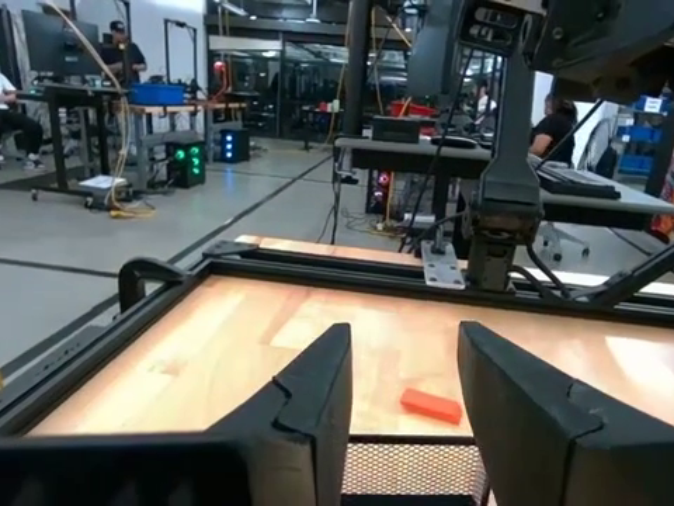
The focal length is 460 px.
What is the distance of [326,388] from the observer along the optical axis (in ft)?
0.233

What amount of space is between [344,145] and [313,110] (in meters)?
4.191

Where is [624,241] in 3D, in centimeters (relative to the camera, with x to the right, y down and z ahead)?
(249.8, -10.5, 379.4)

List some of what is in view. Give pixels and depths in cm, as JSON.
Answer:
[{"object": "small red eraser", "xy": [430, 408], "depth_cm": 36.1}]

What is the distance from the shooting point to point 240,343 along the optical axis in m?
0.446

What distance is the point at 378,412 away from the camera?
14.19 inches

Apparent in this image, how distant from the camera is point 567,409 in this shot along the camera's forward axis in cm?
6.3

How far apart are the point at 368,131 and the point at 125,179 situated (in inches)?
134.41

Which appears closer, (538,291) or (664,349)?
(664,349)

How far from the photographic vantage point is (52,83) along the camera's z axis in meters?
3.531

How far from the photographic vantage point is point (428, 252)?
26.98 inches

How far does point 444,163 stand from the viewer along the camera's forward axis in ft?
3.299

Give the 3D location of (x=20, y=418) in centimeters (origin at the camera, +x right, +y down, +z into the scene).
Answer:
(-21.3, 11.1, 31.5)

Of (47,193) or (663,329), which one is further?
(47,193)

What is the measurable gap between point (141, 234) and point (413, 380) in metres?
3.177

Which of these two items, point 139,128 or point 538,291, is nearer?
point 538,291

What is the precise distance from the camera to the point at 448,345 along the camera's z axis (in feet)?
1.536

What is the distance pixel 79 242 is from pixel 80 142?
138.6 cm
